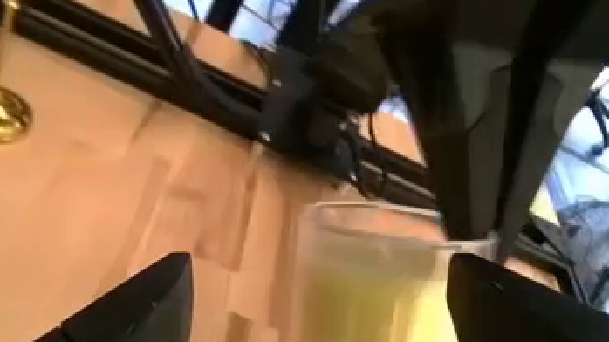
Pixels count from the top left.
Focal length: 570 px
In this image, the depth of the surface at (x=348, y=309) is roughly 132 millimetres.
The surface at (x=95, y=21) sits 599 millimetres from the camera.
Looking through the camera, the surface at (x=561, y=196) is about 2874 millimetres away.
